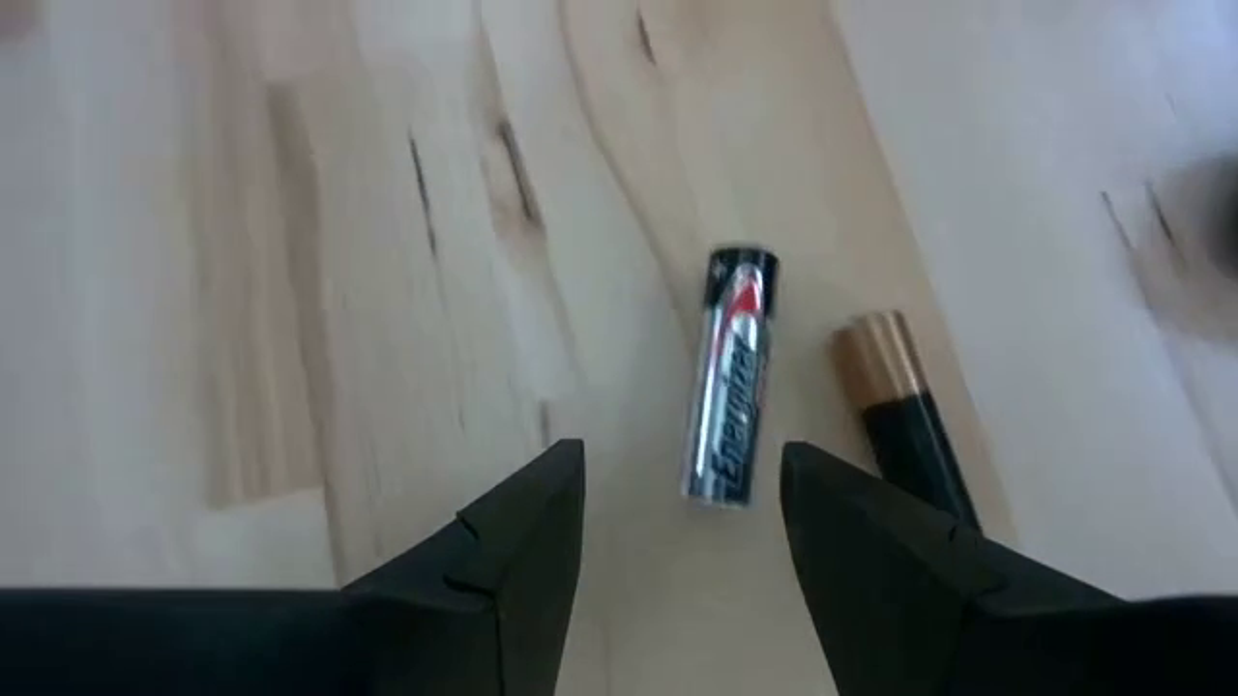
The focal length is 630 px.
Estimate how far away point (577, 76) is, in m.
0.140
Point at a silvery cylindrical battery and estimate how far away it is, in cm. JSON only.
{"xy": [741, 279], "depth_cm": 12.0}
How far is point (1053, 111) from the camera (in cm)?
14.0
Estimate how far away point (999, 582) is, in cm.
5.8
